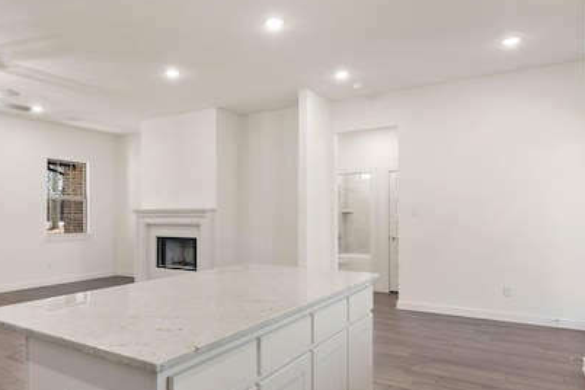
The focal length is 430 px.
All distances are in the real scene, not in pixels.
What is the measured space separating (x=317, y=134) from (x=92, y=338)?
498 cm

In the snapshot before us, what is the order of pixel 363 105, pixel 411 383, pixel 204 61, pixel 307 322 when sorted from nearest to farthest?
1. pixel 307 322
2. pixel 411 383
3. pixel 204 61
4. pixel 363 105

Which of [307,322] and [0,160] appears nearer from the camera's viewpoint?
[307,322]

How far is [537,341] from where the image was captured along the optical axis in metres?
4.33

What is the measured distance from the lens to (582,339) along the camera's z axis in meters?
4.40

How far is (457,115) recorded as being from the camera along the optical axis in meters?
5.51

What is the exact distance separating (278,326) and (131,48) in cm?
355

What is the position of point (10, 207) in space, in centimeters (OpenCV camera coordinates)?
(-460, 20, 658)

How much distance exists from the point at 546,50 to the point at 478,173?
1.42m

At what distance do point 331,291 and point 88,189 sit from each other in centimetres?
726

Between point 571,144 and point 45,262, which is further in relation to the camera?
point 45,262

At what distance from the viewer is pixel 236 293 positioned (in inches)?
77.8

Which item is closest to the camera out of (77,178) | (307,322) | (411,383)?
(307,322)

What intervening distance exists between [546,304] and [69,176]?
769 centimetres

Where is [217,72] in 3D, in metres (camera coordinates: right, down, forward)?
(-0.87, -1.39, 4.92)

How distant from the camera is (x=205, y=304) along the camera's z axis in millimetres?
1715

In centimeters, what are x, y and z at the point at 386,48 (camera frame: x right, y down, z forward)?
(88, -141, 440)

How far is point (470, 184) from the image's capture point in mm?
5392

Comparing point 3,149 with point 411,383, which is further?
point 3,149

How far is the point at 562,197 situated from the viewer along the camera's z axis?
16.4 feet

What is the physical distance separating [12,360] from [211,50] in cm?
336

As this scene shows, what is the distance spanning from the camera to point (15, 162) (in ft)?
21.9

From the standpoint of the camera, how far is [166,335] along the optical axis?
1.26 meters
